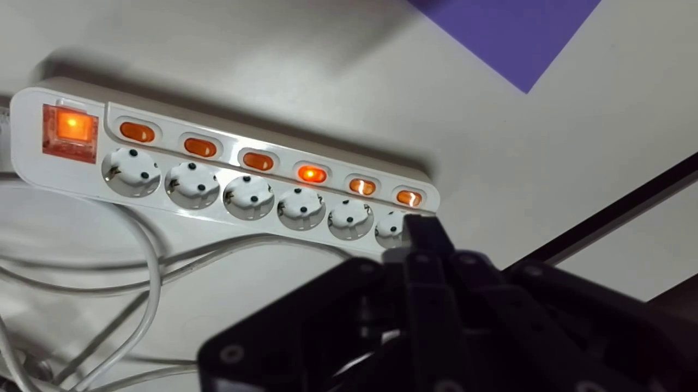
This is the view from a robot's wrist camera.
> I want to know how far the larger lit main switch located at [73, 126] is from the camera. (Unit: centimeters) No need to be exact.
Approximately 27 cm.
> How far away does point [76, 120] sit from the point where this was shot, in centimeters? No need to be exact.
Approximately 27 cm.
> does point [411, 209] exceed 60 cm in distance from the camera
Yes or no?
No.
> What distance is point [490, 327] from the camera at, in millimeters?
Approximately 98 mm.
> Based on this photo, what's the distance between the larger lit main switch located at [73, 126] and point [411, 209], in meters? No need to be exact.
Approximately 0.25 m.
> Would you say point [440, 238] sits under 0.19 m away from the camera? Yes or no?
Yes.
